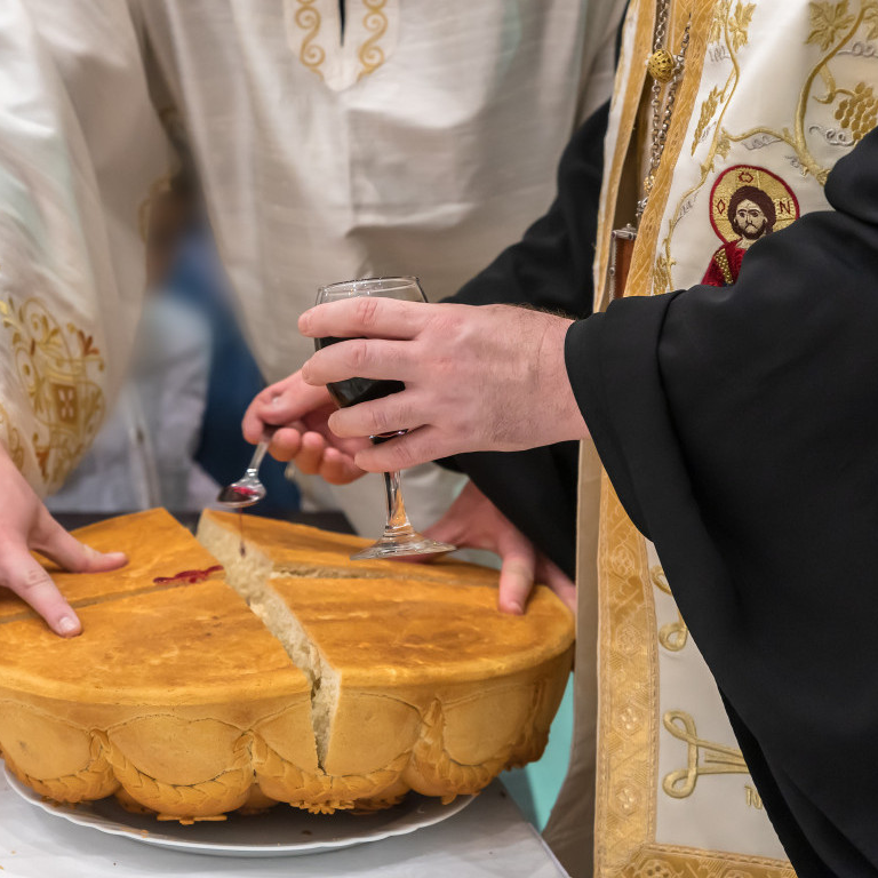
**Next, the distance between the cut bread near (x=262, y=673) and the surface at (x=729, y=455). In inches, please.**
About 11.9 in

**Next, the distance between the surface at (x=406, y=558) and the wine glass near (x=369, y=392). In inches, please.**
About 9.0 in

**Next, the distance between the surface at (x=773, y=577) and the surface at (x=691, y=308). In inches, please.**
About 6.1 in

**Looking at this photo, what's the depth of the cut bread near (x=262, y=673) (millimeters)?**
About 1155 mm

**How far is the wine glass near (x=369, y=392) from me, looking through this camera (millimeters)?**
About 1184 mm

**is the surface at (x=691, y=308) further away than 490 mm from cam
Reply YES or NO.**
YES

